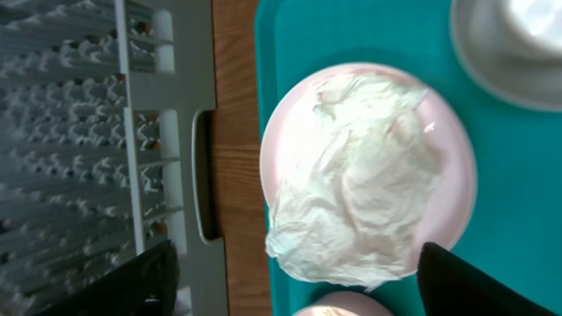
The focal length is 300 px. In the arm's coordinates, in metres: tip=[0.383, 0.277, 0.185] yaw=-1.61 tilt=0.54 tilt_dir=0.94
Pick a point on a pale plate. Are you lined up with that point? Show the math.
Pale plate: at (444, 222)
Spot straight below the gripper: (394, 160)
Offset right in the image ≈ 0.042 m
Offset up in the image ≈ -0.045 m
Image right, in the arm's axes = (cos(yaw), sin(yaw)) = (cos(-1.61), sin(-1.61)) = (-0.039, -0.999)
Image up, in the arm's axes = (-sin(yaw), cos(yaw)) = (0.999, -0.039)
Move = offset right × image right + offset up × image up = 0.042 × (-0.039, -0.999) + (-0.045) × (0.999, -0.039) = (-0.047, -0.040) m
Target = tip + move = (0.383, 0.277) + (-0.047, -0.040) = (0.336, 0.237) m
Distance to move = √((-0.047)² + (-0.040)²) = 0.062 m
Lined up (within 0.02 m)? 0.062 ≥ 0.02, so no
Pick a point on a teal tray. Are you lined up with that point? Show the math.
Teal tray: at (333, 21)
Spot straight below the gripper: (394, 160)
Offset right in the image ≈ -0.059 m
Offset up in the image ≈ 0.122 m
Image right, in the arm's axes = (cos(yaw), sin(yaw)) = (cos(-1.61), sin(-1.61)) = (-0.039, -0.999)
Image up, in the arm's axes = (-sin(yaw), cos(yaw)) = (0.999, -0.039)
Move = offset right × image right + offset up × image up = -0.059 × (-0.039, -0.999) + 0.122 × (0.999, -0.039) = (0.124, 0.054) m
Target = tip + move = (0.383, 0.277) + (0.124, 0.054) = (0.507, 0.331) m
Distance to move = √(0.124² + 0.054²) = 0.135 m
Lined up (within 0.02 m)? 0.135 ≥ 0.02, so no
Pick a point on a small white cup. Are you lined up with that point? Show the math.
Small white cup: at (548, 6)
Spot straight below the gripper: (394, 160)
Offset right in the image ≈ 0.095 m
Offset up in the image ≈ 0.113 m
Image right, in the arm's axes = (cos(yaw), sin(yaw)) = (cos(-1.61), sin(-1.61)) = (-0.039, -0.999)
Image up, in the arm's axes = (-sin(yaw), cos(yaw)) = (0.999, -0.039)
Move = offset right × image right + offset up × image up = 0.095 × (-0.039, -0.999) + 0.113 × (0.999, -0.039) = (0.109, -0.099) m
Target = tip + move = (0.383, 0.277) + (0.109, -0.099) = (0.492, 0.178) m
Distance to move = √(0.109² + (-0.099)²) = 0.147 m
Lined up (within 0.02 m)? 0.147 ≥ 0.02, so no
